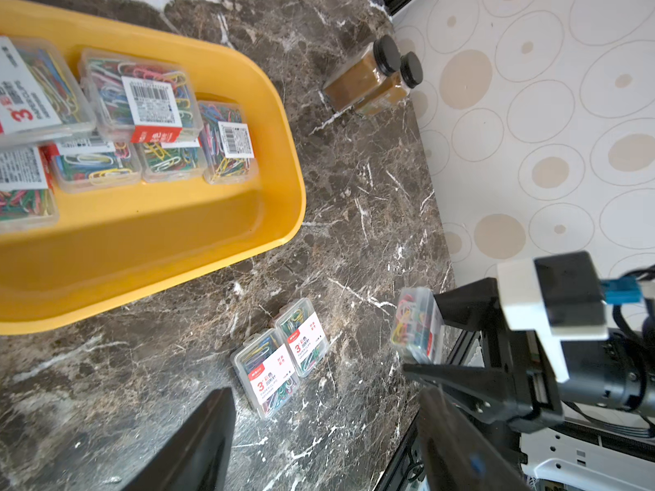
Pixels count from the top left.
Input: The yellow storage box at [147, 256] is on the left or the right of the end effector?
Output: left
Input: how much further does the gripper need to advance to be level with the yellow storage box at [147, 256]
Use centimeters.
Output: 14
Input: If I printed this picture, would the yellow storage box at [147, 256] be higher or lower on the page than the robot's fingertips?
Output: higher
